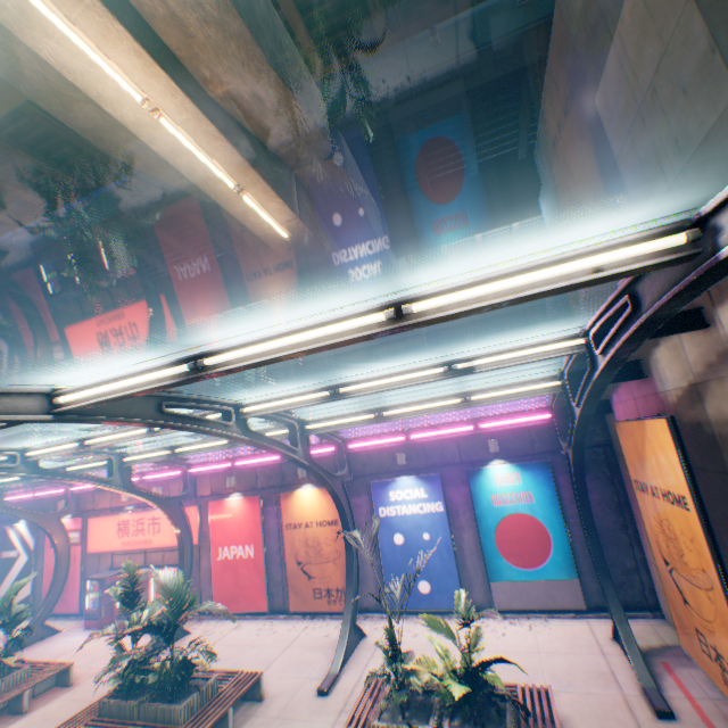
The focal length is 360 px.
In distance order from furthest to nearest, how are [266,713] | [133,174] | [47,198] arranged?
[133,174], [47,198], [266,713]

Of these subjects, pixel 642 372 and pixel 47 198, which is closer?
pixel 642 372

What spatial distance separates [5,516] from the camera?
2023cm

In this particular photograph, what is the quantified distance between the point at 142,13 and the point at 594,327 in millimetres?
8751

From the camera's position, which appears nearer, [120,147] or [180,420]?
[180,420]

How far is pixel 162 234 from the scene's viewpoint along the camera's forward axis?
14.8 meters

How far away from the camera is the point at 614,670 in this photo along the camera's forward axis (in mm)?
8398

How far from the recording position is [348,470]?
13359 mm

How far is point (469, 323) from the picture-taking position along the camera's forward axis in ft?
112

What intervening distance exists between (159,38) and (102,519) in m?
19.5

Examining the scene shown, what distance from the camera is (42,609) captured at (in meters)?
15.5

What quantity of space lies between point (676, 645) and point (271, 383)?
36.4 meters

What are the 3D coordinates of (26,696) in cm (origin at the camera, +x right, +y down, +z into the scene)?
(-949, 936, 1024)

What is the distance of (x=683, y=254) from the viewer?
2656mm

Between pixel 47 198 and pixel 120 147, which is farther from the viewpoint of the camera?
pixel 47 198

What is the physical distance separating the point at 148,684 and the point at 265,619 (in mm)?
5659

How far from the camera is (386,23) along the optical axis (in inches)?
338

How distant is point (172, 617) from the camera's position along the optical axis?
8.61 meters

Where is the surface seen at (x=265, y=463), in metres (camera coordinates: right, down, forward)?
(-3.84, 3.88, 14.20)

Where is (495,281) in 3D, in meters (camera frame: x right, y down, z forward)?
(1.14, -0.71, 3.15)

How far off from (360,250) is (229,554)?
13.4 metres

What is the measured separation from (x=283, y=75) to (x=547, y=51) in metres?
7.62

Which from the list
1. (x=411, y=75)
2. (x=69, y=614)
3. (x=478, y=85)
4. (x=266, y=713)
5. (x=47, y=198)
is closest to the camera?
(x=266, y=713)
